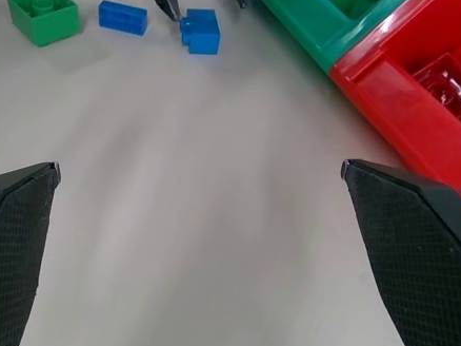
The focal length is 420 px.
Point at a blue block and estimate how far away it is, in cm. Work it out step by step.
Location: (116, 16)
Endpoints: (99, 12), (147, 23)
Size in the image = √((147 - 99)² + (23 - 12)²) = 49 px
True size ≈ 3.3 cm
Depth = focal length · true size / size in the image = 420 · 3.3 / 49 = 28.3 cm
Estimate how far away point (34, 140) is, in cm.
20.8
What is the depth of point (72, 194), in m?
0.188
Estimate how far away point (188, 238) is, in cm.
18.0
